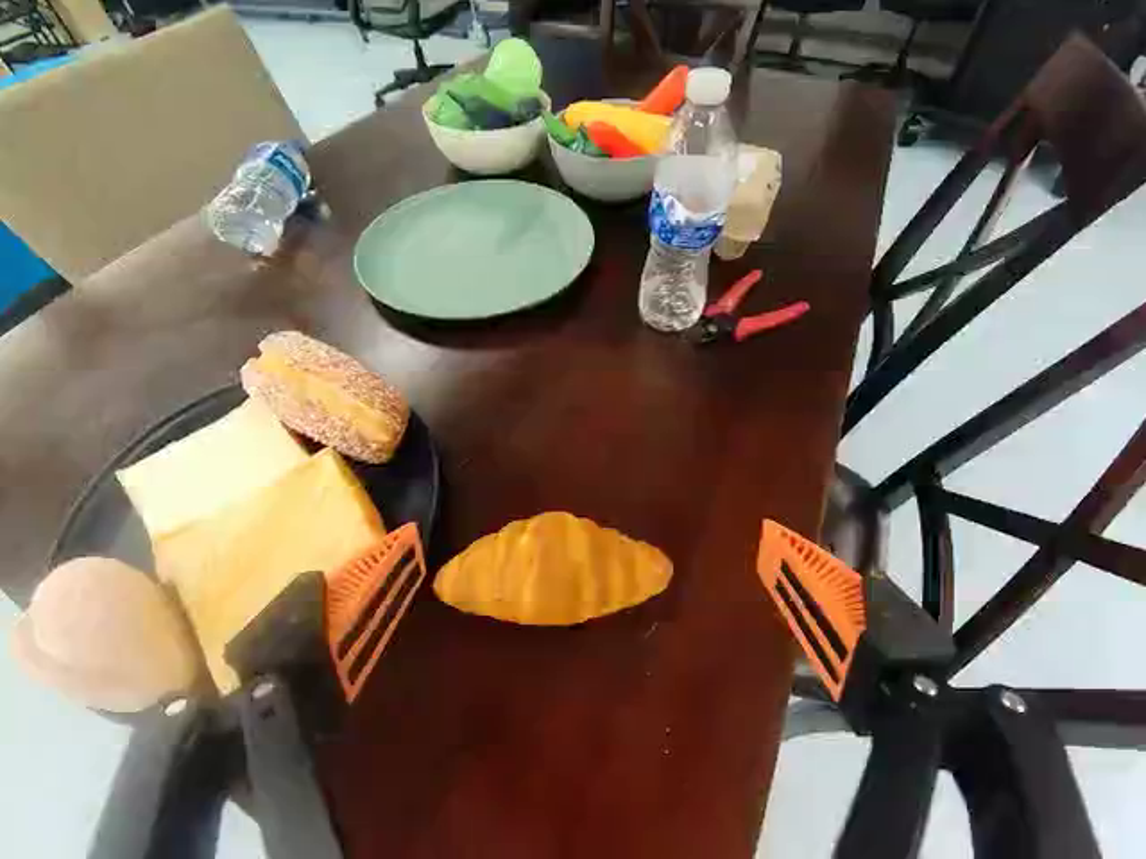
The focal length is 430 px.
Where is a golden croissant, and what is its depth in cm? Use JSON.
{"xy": [554, 569], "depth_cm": 24.3}
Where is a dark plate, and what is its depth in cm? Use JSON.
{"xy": [99, 519], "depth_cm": 28.6}
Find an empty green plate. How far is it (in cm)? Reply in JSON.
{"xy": [475, 251], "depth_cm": 47.4}
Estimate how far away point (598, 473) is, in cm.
32.4
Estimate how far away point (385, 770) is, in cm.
22.4
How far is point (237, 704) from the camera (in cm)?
10.1
